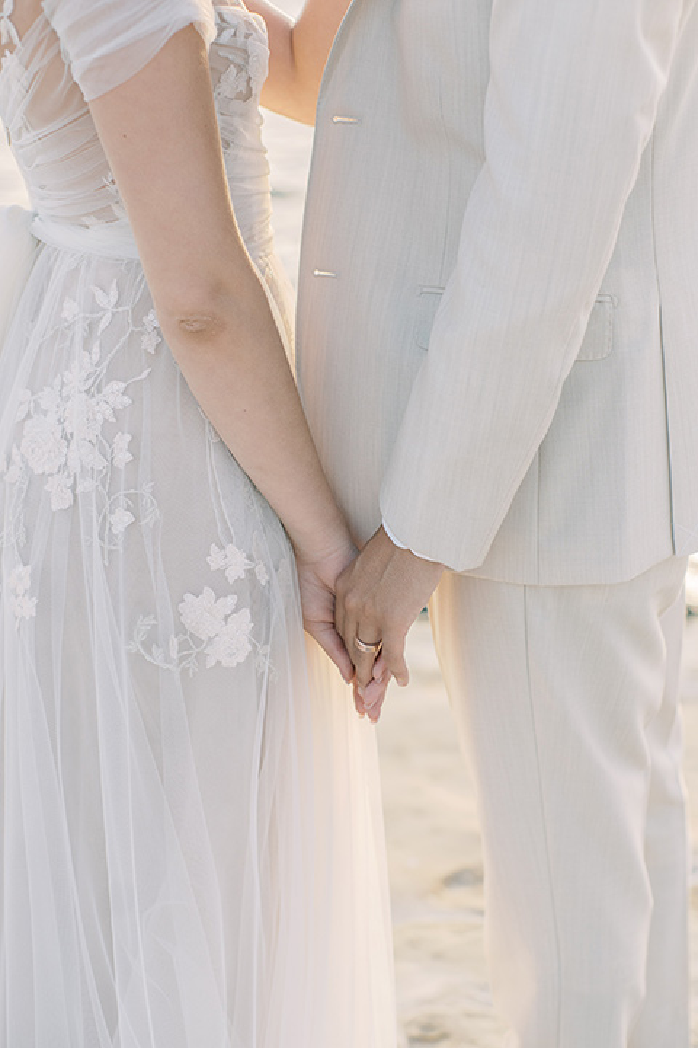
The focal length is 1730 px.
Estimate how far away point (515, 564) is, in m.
1.449
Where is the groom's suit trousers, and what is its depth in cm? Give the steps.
Position in the image: (575, 802)
Endpoints: (553, 588), (605, 1047)
Span in the image = √((605 - 553)² + (1047 - 588)²) = 462 px
True span ≈ 40.7 cm
Distance from the camera = focal length · true span / span in the image = 1730 · 40.7 / 462 = 152.4 cm
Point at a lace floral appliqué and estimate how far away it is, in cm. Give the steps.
Position in the image: (208, 623)
Endpoints: (162, 668), (265, 566)
Span in the image = √((265 - 162)² + (668 - 566)²) = 145 px
True span ≈ 12.1 cm
Distance from the camera = focal length · true span / span in the image = 1730 · 12.1 / 145 = 144.4 cm
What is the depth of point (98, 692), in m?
1.438
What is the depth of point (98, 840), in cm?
148.3
